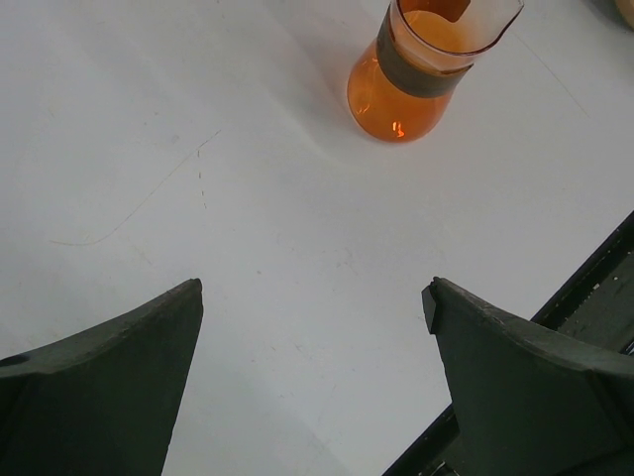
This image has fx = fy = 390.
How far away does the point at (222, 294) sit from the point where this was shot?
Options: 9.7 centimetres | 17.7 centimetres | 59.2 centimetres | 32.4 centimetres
32.4 centimetres
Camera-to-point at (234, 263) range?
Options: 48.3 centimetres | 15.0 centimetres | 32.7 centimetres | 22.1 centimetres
32.7 centimetres
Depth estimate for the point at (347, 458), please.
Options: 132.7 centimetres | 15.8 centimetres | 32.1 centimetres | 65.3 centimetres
32.1 centimetres
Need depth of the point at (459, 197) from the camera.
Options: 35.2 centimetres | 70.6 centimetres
35.2 centimetres
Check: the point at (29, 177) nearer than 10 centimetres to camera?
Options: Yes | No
No
